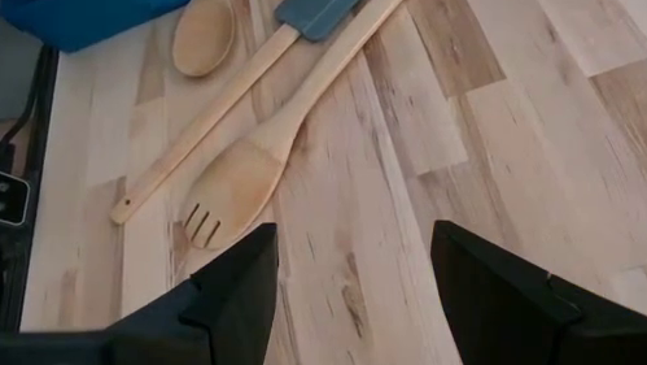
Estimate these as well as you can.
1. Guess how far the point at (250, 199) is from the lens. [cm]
30.3 centimeters
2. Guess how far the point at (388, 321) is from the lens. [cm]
25.2 centimeters
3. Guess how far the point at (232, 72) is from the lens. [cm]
36.7 centimeters
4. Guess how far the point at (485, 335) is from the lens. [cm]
8.0 centimeters
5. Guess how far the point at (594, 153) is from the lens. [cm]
25.1 centimeters
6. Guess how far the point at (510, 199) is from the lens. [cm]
25.6 centimeters
